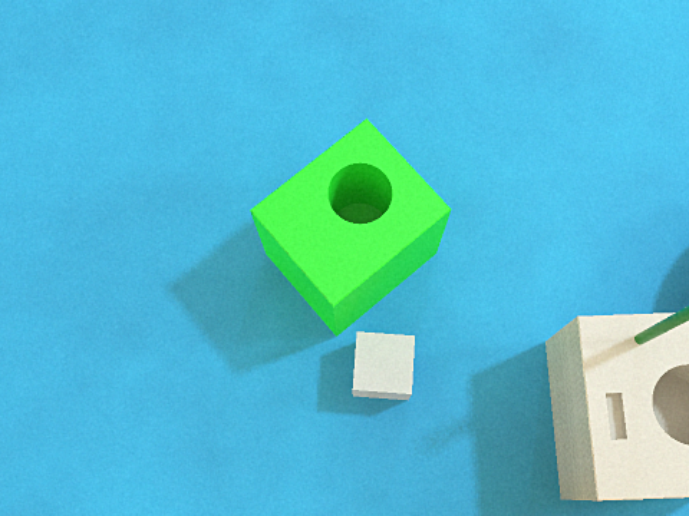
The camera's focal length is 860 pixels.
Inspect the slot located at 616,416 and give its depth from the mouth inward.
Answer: 5 millimeters
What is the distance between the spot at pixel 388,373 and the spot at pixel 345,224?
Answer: 69 millimeters
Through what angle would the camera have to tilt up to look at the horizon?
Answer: 75°
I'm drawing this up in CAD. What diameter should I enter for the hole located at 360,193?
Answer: 26 millimeters
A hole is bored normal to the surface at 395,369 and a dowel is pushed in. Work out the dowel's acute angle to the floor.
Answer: 90°
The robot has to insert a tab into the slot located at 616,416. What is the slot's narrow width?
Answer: 6 millimeters
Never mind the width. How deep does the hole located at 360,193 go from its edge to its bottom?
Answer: 49 millimeters
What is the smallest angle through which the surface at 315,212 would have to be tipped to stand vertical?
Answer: 90°
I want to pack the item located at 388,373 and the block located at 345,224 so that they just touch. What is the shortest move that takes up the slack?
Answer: 7 millimeters
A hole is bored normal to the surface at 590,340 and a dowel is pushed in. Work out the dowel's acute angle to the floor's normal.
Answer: 0°
